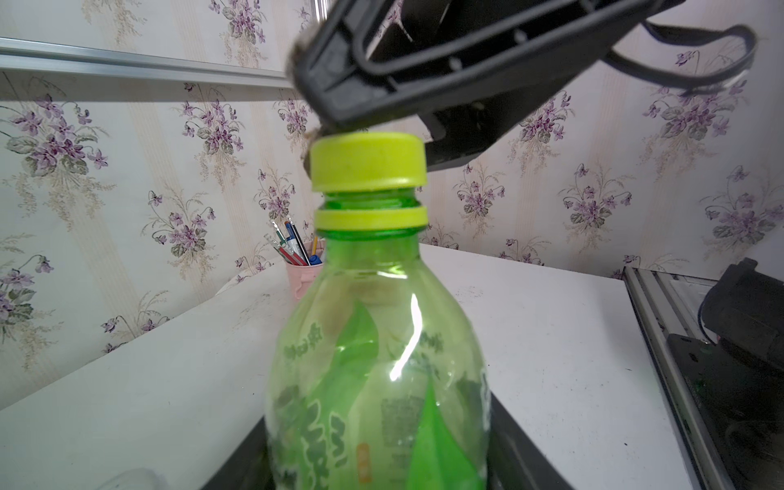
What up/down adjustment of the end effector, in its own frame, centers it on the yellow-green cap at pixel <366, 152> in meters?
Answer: Up by 0.076 m
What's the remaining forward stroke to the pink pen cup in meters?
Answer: 0.273 m
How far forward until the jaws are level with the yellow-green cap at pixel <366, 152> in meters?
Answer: 0.006 m
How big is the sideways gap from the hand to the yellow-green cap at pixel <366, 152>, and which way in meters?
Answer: Left by 0.005 m
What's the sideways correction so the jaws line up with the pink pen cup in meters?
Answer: Left by 0.121 m
